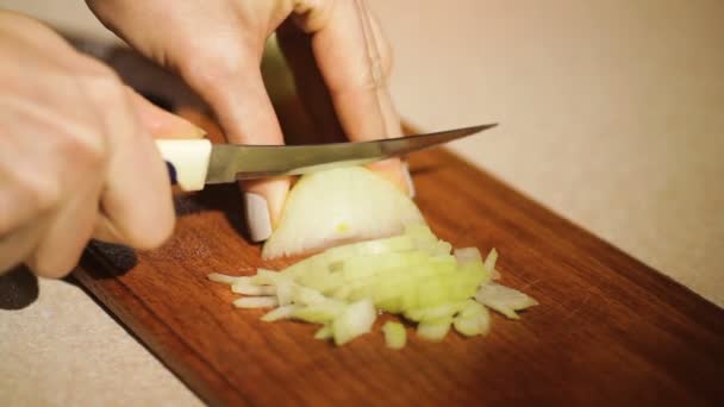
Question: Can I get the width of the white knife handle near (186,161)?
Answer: About 2.0 cm.

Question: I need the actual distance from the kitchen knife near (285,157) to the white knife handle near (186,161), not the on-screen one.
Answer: About 5.0 cm.

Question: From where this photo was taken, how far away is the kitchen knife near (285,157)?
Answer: About 44.4 cm.

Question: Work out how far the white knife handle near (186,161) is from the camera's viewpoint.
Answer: About 41.1 cm.

